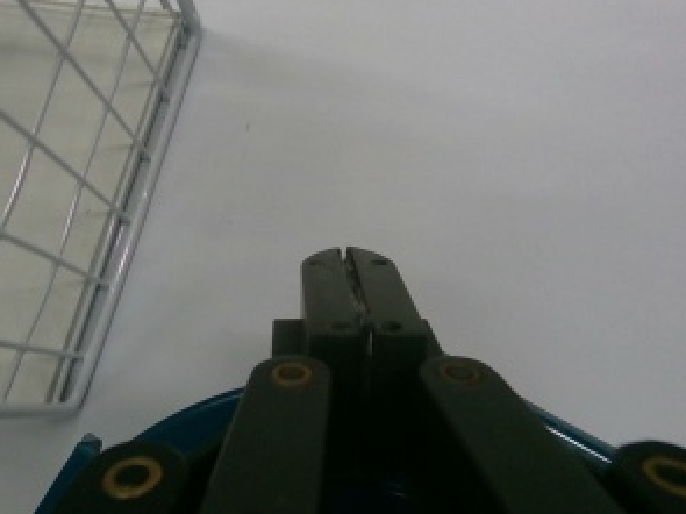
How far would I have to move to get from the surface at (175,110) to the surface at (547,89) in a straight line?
140 millimeters.
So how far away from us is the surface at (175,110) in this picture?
192 millimeters.
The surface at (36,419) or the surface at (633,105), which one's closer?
The surface at (36,419).
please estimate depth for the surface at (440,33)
200 millimeters.
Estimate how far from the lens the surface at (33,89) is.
189 millimeters.
